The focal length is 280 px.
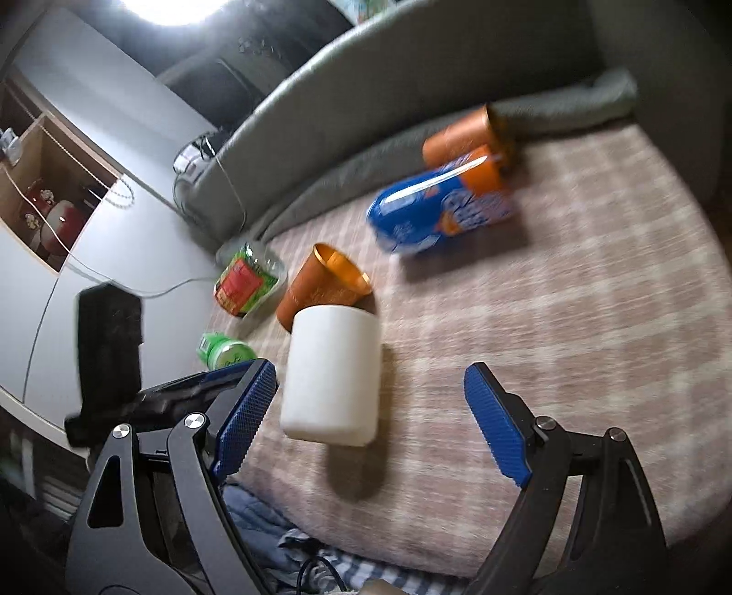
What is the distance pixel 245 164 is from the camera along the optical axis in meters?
0.438

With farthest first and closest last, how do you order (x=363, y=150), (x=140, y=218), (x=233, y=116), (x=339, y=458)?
(x=233, y=116)
(x=140, y=218)
(x=363, y=150)
(x=339, y=458)

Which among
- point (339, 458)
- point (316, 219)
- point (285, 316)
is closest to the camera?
point (339, 458)

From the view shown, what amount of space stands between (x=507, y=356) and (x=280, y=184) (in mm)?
462

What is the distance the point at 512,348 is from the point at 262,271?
0.323 meters

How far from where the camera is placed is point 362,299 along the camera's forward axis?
296 millimetres

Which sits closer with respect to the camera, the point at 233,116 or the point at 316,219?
the point at 316,219

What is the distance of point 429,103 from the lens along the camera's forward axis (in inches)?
11.66

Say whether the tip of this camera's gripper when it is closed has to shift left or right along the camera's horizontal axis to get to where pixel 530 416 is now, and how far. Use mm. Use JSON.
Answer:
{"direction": "right", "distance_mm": 50}

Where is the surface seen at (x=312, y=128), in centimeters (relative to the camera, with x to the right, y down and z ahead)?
(-8.1, -23.8, 36.2)

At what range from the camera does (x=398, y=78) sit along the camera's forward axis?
27.3 cm

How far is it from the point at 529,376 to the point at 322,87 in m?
0.391

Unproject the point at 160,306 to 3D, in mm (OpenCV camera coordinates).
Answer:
(-497, 40, 543)

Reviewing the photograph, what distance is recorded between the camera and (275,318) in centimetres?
38.7

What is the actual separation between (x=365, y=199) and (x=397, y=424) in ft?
1.011

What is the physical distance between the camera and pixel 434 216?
22.3cm

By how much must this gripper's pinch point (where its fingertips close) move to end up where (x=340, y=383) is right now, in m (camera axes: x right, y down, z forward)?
(-0.020, 0.027, 0.053)

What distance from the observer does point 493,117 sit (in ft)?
0.767

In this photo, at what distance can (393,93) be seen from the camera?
11.58 inches

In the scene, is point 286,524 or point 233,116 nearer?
point 286,524

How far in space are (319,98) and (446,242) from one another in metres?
0.262

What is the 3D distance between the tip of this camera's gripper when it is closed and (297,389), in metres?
0.082

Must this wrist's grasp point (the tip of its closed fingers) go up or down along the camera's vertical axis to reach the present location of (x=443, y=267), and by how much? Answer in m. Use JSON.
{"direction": "up", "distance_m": 0.056}

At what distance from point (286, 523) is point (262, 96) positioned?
1.328m

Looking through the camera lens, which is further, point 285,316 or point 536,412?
point 285,316

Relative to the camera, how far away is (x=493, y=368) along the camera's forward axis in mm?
176

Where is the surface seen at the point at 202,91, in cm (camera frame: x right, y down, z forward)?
(-59.4, -71.4, 69.8)
